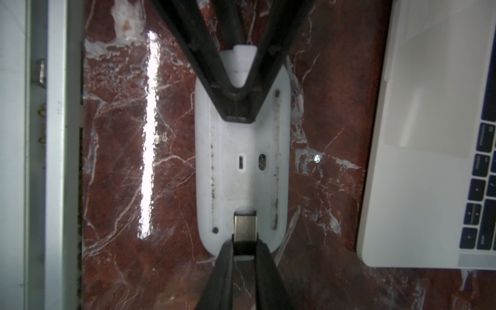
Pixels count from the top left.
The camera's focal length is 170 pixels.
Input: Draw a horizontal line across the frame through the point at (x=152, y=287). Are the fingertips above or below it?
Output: above
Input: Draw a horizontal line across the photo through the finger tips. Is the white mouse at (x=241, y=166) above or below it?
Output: above
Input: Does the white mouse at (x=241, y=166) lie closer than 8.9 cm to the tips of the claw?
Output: yes
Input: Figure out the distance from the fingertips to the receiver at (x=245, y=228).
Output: about 1.4 cm
